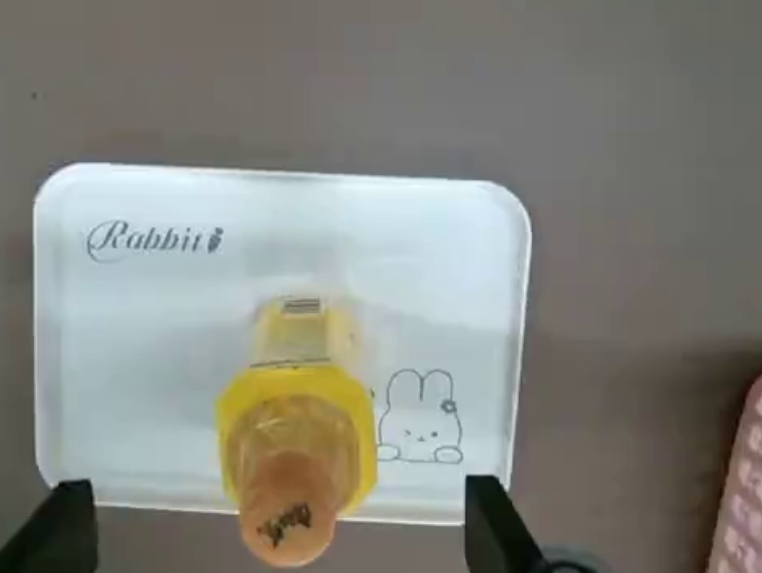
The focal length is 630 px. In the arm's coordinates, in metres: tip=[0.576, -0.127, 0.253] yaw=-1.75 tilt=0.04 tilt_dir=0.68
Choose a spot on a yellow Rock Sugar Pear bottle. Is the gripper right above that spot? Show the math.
Yellow Rock Sugar Pear bottle: pixel (289, 429)
Where the gripper would land: (301, 398)
Error right in the picture: about -0.004 m
Error up in the picture: about -0.008 m
Picture right, in the arm's axes = (cos(yaw), sin(yaw)) = (cos(-1.75), sin(-1.75)) = (-0.178, -0.984)
Picture up, in the arm's axes = (-sin(yaw), cos(yaw)) = (0.984, -0.178)
Move = error right * picture right + error up * picture up = -0.004 * (-0.178, -0.984) + (-0.008) * (0.984, -0.178) = (-0.007, 0.005) m
New position = tip + move = (0.576, -0.127) + (-0.007, 0.005) = (0.569, -0.122) m
Length of the move = sqrt((-0.007)^2 + 0.005^2) = 0.009 m
Lined up (within 0.02 m)? 0.009 < 0.02, so yes
